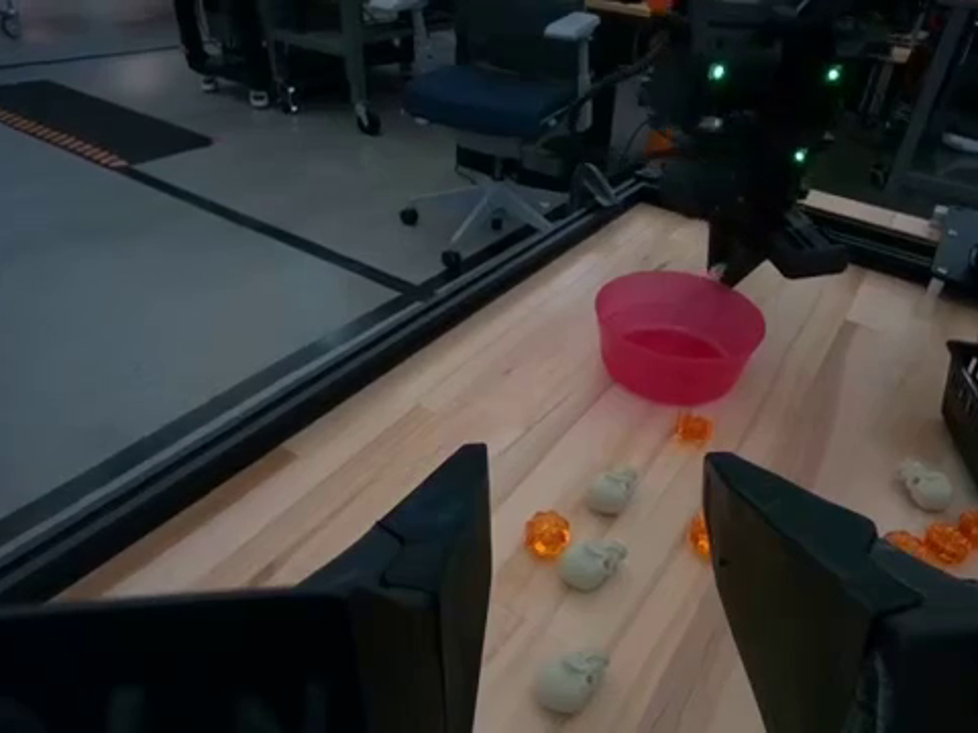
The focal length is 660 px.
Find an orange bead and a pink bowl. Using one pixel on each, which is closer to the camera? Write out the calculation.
Orange bead: at (549, 532), depth ≈ 33.6 cm
Pink bowl: at (683, 326), depth ≈ 50.6 cm
Depths: 33.6 < 50.6
Closer: orange bead
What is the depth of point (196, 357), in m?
1.784
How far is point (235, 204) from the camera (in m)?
2.580
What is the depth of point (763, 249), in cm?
47.7
